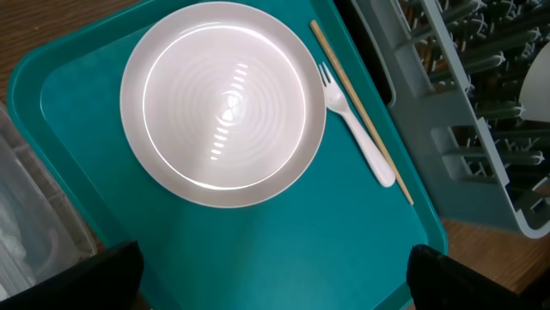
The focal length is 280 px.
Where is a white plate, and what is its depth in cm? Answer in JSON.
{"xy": [222, 98], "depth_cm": 26.8}
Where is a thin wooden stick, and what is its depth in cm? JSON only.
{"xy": [314, 25], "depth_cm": 28.9}
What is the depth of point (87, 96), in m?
0.241
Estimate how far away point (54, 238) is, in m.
0.233
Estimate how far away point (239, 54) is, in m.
0.269
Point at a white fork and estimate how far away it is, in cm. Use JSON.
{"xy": [337, 103], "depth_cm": 29.8}
